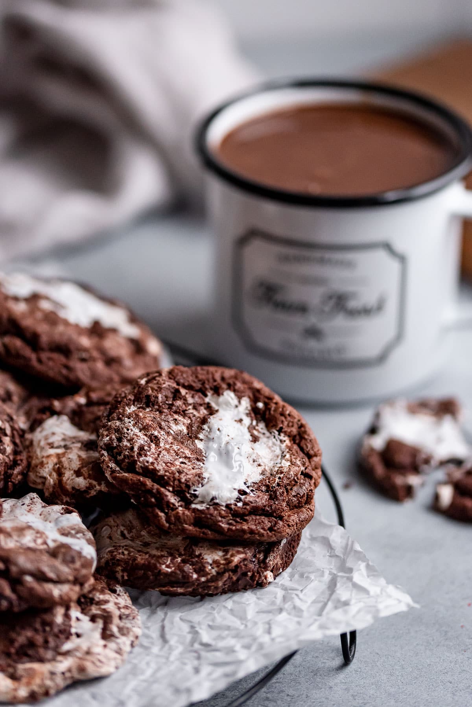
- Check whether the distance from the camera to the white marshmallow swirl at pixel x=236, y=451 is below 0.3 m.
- no
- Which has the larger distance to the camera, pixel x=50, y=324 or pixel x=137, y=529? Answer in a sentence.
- For pixel x=50, y=324 versus pixel x=137, y=529, the deeper object is pixel x=50, y=324.
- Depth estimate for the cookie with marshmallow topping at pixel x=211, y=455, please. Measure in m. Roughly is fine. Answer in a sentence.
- From the viewpoint of this photo, the cookie with marshmallow topping at pixel x=211, y=455 is 0.40 m away.
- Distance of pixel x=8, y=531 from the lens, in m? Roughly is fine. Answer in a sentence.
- Along the camera's viewing axis, pixel x=8, y=531 is 0.37 m out.
